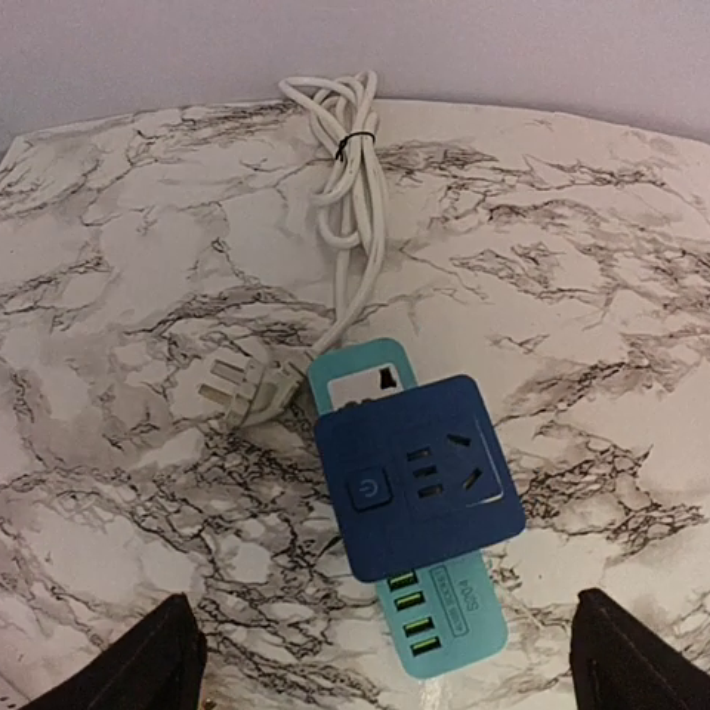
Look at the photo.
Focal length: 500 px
Question: If the photo were rotated 90 degrees clockwise, which would be further left: the matte dark blue cube socket at (416, 477) or the flat teal power strip at (453, 629)?
Answer: the flat teal power strip

Question: Which side of the photo, top or bottom, should a crop start from so that the flat teal power strip at (453, 629) disappears before the matte dark blue cube socket at (416, 477)?
Answer: bottom

